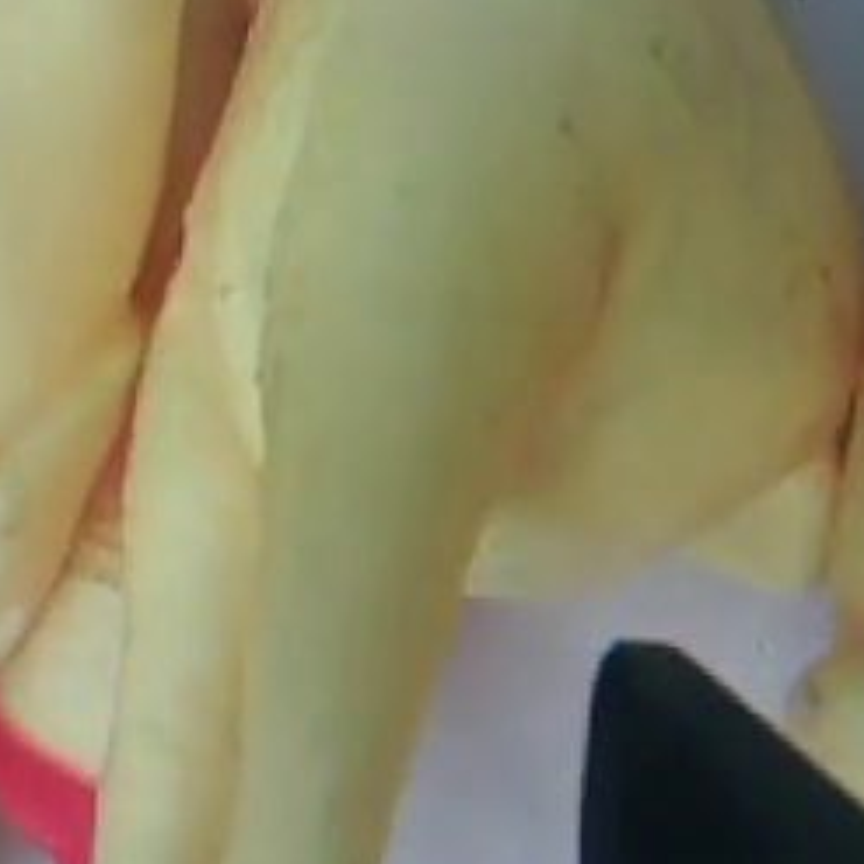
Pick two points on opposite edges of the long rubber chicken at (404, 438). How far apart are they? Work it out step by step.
Actual size ≈ 7.9 cm
Endpoints: (142, 396), (826, 506)
Size in the image = √((826 − 142)² + (506 − 396)²) = 693 px
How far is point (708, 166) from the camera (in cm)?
17.6
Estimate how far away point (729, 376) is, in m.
0.18
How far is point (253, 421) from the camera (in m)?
0.19
